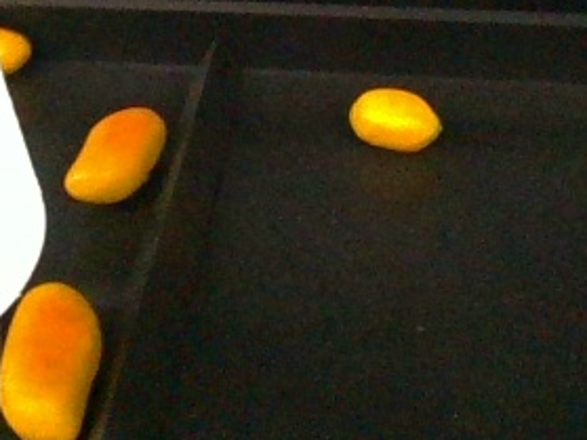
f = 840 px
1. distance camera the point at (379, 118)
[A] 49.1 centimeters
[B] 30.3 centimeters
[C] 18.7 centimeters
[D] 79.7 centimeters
[D]
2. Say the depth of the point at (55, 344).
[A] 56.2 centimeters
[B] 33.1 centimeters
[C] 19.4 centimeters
[A]
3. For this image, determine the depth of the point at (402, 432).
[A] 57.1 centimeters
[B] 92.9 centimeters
[A]
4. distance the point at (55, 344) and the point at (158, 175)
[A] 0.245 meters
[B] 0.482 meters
[A]
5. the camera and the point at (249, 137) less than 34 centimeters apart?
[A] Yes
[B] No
[B]
